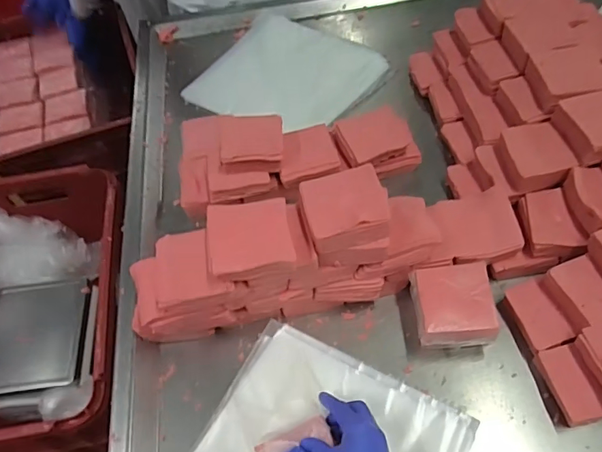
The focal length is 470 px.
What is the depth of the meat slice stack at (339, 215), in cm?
55.4
